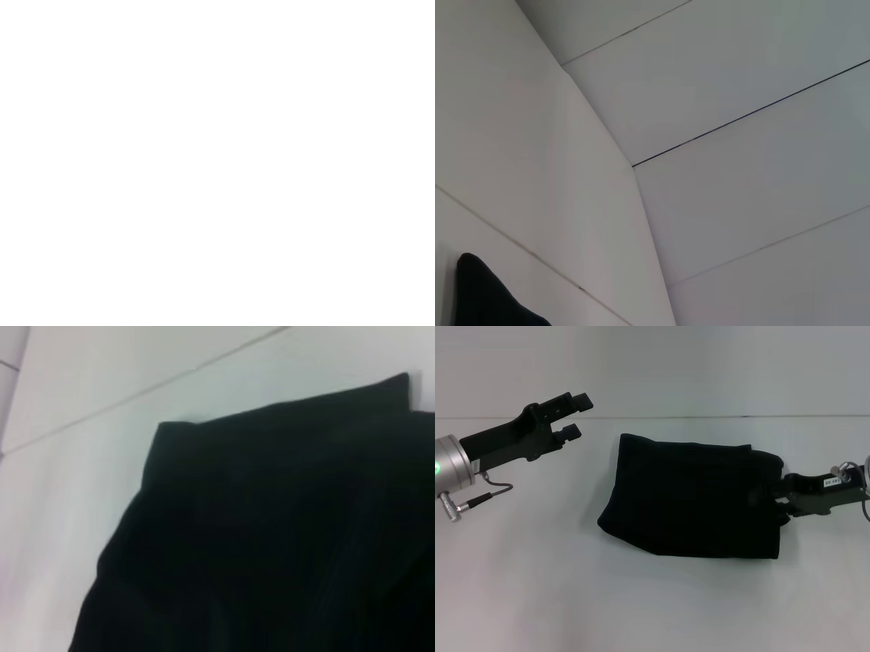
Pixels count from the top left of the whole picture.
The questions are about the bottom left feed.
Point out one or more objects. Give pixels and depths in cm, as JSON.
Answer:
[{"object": "shirt", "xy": [272, 530], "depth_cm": 26.7}]

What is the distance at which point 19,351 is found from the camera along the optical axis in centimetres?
78.6

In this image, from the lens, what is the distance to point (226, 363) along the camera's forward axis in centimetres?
38.5

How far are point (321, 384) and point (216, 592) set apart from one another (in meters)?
0.169

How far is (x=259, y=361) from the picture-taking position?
1.168ft

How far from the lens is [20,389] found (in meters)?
0.747

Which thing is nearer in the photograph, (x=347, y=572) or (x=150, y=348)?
(x=347, y=572)

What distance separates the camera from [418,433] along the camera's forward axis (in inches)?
8.92

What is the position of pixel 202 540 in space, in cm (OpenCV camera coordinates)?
(-1.3, 3.5, 29.1)

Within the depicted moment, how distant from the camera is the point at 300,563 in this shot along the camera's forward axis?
0.252m

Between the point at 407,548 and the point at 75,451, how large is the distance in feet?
1.440

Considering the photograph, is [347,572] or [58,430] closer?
[347,572]

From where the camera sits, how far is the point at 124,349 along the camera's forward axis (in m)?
0.525

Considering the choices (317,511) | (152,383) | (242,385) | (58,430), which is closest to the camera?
(317,511)

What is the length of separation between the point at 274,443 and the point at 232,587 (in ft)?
0.364

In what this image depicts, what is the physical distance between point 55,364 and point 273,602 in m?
0.576

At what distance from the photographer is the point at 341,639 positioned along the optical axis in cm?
22.4

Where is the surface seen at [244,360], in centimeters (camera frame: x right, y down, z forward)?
(2.0, -11.7, 37.0)
